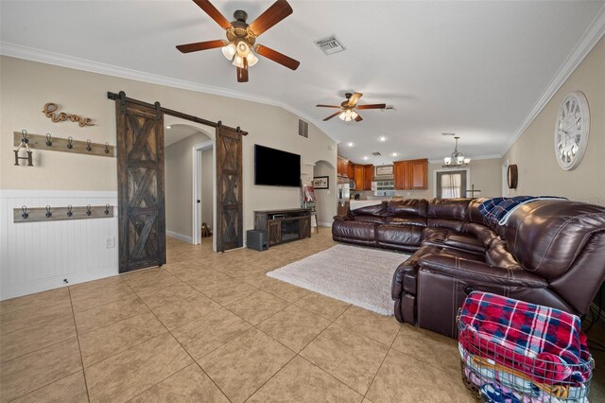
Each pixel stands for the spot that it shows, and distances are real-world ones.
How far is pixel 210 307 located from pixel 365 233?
3.18 m

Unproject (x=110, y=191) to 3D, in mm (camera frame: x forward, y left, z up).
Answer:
(2895, 2584, 133)

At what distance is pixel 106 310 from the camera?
2025mm

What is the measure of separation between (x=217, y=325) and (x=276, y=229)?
2834 millimetres

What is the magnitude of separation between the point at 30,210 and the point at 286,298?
9.91 ft

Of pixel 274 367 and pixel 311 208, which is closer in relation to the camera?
pixel 274 367

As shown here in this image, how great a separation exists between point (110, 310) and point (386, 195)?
9104mm

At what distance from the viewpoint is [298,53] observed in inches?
114

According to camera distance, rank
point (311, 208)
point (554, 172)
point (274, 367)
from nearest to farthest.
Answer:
point (274, 367), point (554, 172), point (311, 208)

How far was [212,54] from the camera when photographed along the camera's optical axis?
2.94m

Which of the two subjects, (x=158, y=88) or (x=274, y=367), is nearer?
(x=274, y=367)

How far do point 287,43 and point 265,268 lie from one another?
303cm

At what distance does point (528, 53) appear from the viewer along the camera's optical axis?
8.32 feet

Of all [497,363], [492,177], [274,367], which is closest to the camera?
[497,363]

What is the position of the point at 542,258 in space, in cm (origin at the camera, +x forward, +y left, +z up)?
(118, -131, -31)

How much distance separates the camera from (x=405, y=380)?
49.1 inches

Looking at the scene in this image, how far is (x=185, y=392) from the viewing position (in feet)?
3.86

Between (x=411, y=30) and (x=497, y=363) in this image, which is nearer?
(x=497, y=363)

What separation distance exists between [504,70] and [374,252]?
3.23m

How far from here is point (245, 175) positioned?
4.50m

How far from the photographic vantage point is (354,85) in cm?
372

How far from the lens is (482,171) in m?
7.80

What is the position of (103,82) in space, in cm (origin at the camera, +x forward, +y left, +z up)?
(283, 262, 156)
